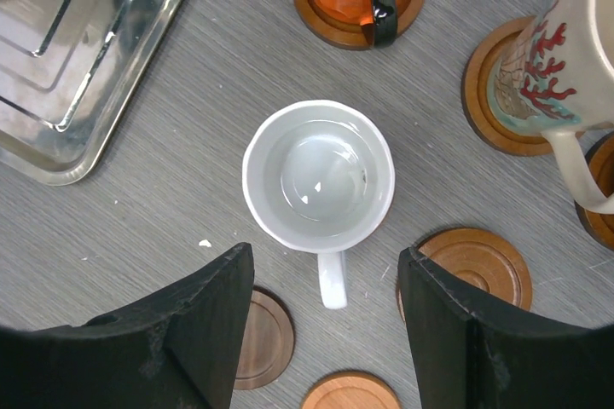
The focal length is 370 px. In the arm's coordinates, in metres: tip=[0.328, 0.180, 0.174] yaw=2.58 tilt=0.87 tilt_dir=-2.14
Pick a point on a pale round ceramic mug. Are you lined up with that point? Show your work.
Pale round ceramic mug: pixel (317, 168)
Where the gripper would land, going straight down: (325, 239)
Gap right in the image ≈ -0.007 m
Gap up in the image ≈ 0.050 m
Image right, in the arm's axes = (cos(yaw), sin(yaw)) = (cos(2.58), sin(2.58)) = (-0.846, 0.533)
Image up, in the arm's axes = (-sin(yaw), cos(yaw)) = (-0.533, -0.846)
Move = gap right × image right + gap up × image up = -0.007 × (-0.846, 0.533) + 0.050 × (-0.533, -0.846) = (-0.021, -0.046) m
New position = tip + move = (0.328, 0.180) + (-0.021, -0.046) = (0.307, 0.134) m
Distance to move = √((-0.021)² + (-0.046)²) = 0.051 m
Lined up (within 0.02 m)? 0.051 ≥ 0.02, so no
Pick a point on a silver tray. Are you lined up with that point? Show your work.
Silver tray: pixel (64, 50)
Where the gripper would land, going straight down: (325, 239)
Gap right in the image ≈ -0.216 m
Gap up in the image ≈ 0.148 m
Image right, in the arm's axes = (cos(yaw), sin(yaw)) = (cos(2.58), sin(2.58)) = (-0.846, 0.533)
Image up, in the arm's axes = (-sin(yaw), cos(yaw)) = (-0.533, -0.846)
Move = gap right × image right + gap up × image up = -0.216 × (-0.846, 0.533) + 0.148 × (-0.533, -0.846) = (0.104, -0.240) m
New position = tip + move = (0.328, 0.180) + (0.104, -0.240) = (0.432, -0.060) m
Distance to move = √(0.104² + (-0.240)²) = 0.262 m
Lined up (within 0.02 m)? 0.262 ≥ 0.02, so no
